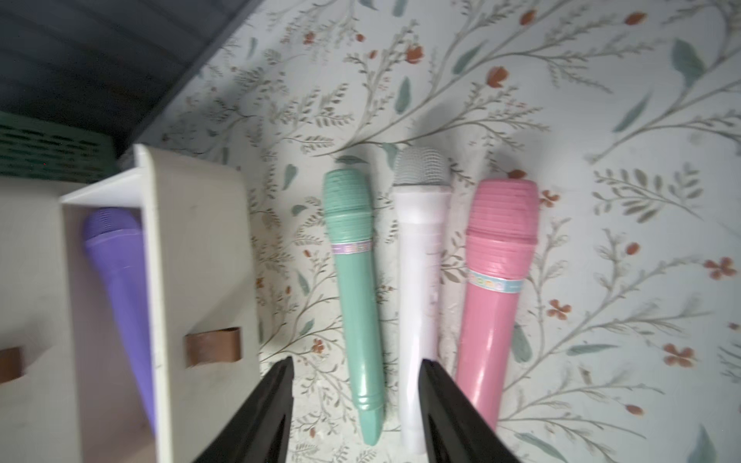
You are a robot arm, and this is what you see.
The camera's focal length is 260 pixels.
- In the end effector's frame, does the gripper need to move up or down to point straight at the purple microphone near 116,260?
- Down
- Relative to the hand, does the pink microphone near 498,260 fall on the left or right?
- Right
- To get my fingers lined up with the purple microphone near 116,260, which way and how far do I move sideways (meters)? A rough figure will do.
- 0.23 m to the left
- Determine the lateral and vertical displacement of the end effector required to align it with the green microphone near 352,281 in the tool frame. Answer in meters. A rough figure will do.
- 0.01 m to the left / 0.06 m down
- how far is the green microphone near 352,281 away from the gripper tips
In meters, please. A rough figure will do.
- 0.14 m
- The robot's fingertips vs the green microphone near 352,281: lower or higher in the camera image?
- Lower
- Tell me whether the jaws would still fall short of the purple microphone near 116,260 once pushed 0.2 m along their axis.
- No
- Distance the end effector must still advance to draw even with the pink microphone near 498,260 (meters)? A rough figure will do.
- 0.08 m
